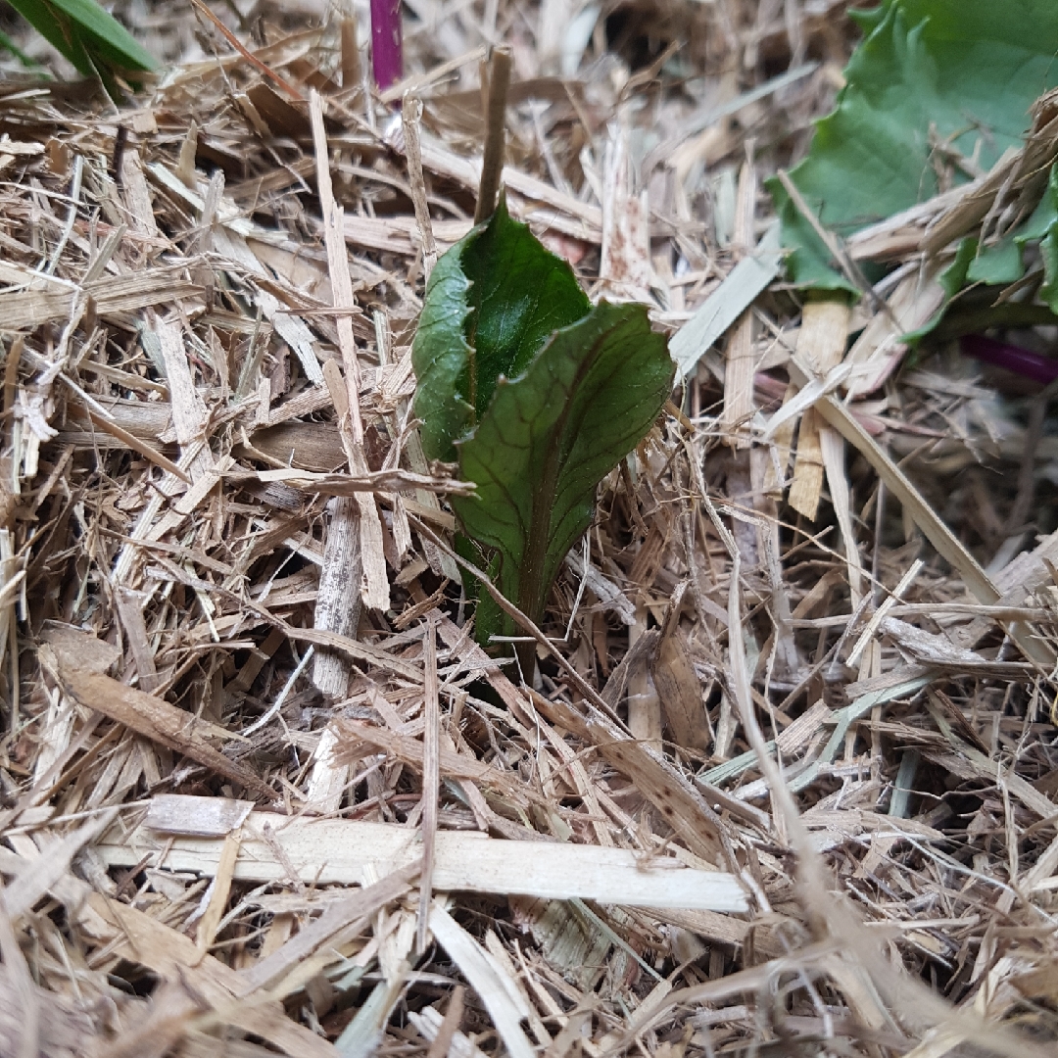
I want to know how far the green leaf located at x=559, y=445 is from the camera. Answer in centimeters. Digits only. 13.6
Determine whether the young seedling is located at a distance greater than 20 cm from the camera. no
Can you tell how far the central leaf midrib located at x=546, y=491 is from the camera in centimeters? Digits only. 14.0
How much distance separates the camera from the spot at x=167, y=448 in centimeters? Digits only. 15.1
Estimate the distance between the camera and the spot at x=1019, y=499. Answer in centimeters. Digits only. 17.9
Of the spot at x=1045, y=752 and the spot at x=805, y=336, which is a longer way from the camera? spot at x=805, y=336
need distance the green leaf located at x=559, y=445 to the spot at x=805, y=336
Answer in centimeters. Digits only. 6.6
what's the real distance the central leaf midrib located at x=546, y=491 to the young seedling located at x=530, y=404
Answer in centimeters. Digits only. 1.6
